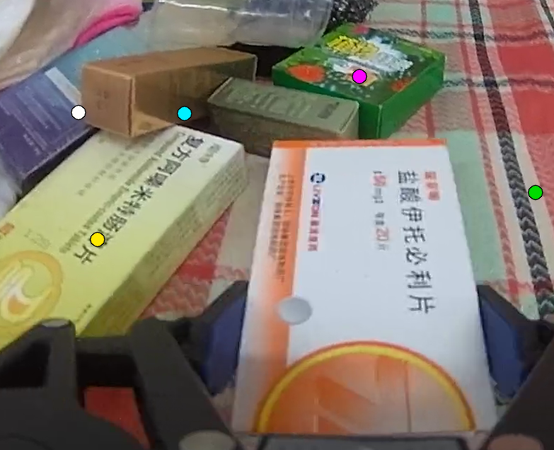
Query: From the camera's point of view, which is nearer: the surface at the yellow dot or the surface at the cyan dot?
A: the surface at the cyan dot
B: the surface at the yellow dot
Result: B: the surface at the yellow dot
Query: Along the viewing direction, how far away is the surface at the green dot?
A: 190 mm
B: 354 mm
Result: A: 190 mm
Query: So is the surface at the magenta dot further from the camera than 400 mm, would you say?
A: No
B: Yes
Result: A: No
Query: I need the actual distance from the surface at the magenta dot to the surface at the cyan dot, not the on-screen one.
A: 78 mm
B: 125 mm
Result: A: 78 mm
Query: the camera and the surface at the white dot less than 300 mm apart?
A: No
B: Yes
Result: B: Yes
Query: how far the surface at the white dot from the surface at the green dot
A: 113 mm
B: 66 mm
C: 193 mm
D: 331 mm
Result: C: 193 mm
